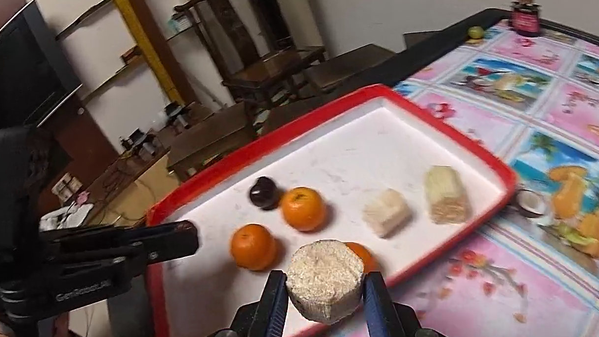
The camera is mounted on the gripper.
Input: What depth would a depth sensor at the camera report for the patterned tablecloth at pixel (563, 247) in centimetres? No need to be exact.
Output: Roughly 18 cm from the viewpoint.
Input: What width must the gripper clear to close on the pale corn chunk in centimetres? No need to be exact.
Output: It measures about 3 cm.
Input: What depth would a depth sensor at the camera report for the pale corn chunk in centimetres? No need to be exact.
Output: Around 11 cm.
